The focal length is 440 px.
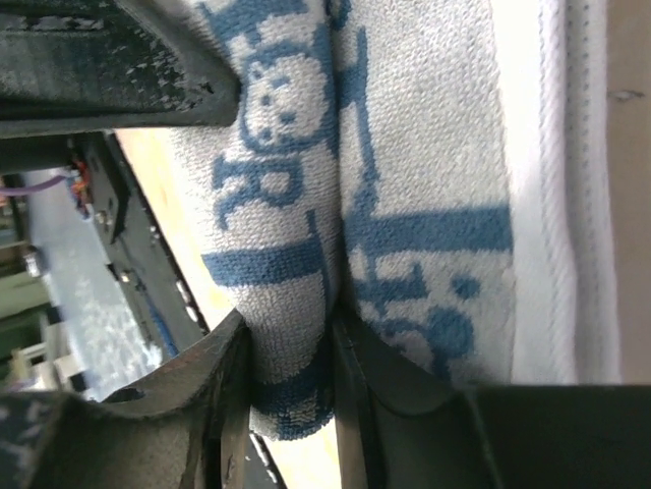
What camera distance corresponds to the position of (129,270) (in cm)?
33.5

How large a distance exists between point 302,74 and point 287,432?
0.10 metres

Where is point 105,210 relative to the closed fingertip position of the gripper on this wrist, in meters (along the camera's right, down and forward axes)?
(-0.160, -0.048, 0.182)

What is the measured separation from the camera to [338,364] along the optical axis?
11.8 centimetres

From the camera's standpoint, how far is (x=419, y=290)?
106mm

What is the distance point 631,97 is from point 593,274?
0.03 m

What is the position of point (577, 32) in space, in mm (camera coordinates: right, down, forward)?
(42, -35, 74)

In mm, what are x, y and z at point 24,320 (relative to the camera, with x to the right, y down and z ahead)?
(-2491, 628, 3507)

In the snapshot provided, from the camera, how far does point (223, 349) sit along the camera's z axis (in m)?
0.10

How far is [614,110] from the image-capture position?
0.08 metres

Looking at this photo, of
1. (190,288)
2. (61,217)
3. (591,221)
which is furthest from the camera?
(61,217)

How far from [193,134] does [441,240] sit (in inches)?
2.65

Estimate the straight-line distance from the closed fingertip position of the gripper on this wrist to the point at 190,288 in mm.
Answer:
145

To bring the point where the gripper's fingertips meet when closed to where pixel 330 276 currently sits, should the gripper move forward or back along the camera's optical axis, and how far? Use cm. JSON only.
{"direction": "back", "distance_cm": 2.7}

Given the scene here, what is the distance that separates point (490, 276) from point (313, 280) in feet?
0.15

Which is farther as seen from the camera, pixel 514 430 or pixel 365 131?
pixel 365 131

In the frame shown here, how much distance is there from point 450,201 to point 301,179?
0.119 feet

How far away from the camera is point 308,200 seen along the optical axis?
11.1 cm

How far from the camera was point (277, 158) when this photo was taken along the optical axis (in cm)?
10.7

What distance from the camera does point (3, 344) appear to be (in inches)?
134.84

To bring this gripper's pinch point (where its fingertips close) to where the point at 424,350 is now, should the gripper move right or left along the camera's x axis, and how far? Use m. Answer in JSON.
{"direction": "right", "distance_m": 0.035}

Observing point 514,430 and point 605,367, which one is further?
point 605,367

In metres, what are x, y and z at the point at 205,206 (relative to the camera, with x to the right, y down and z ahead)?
(-0.031, -0.010, 0.114)

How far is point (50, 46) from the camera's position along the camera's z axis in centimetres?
9.6

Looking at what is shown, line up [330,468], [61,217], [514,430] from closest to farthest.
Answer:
[514,430], [330,468], [61,217]

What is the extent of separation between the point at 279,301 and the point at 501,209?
58 mm

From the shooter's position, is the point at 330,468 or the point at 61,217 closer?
the point at 330,468
